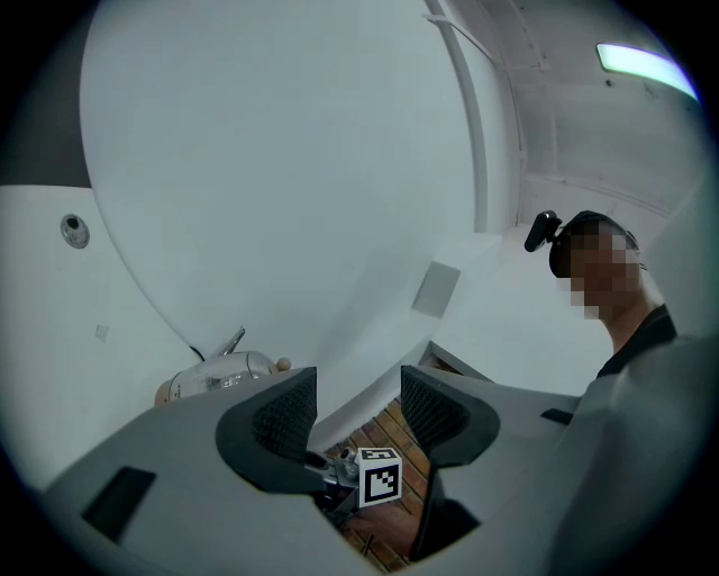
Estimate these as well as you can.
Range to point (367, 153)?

From the viewpoint of this photo, point (367, 153) is 15.7 inches away.

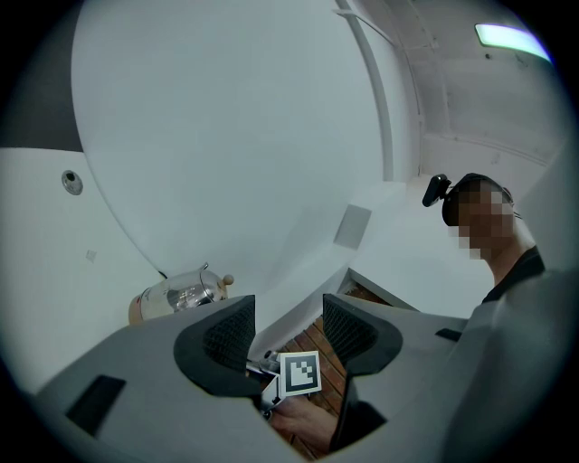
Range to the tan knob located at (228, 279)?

From the viewpoint of this photo, the tan knob located at (228, 279) is 10.7 inches away.

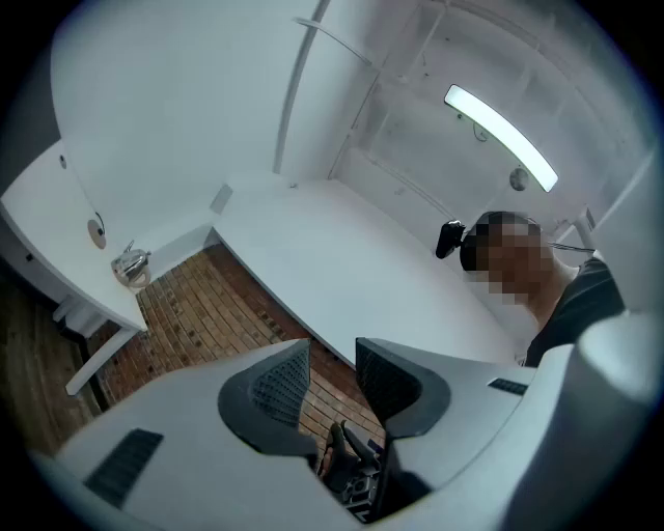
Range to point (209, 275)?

From the viewpoint of this photo, point (209, 275) is 36.0 inches away.

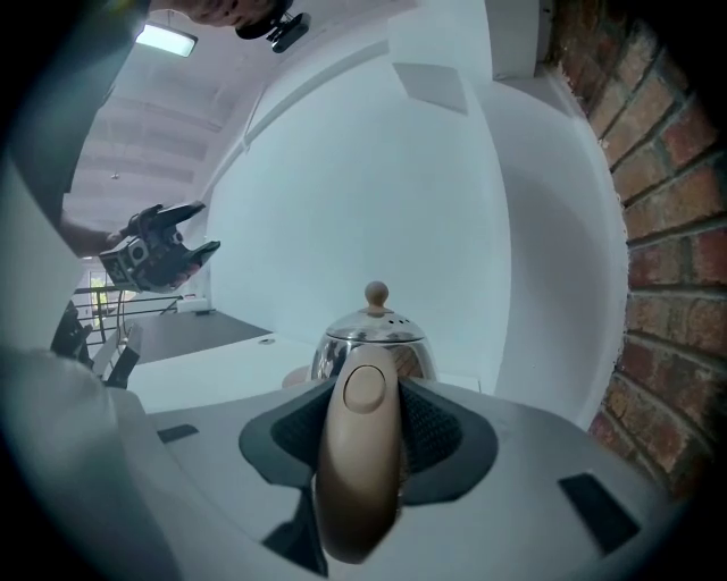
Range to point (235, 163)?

From the viewpoint of this photo, point (235, 163) is 41.7 inches away.

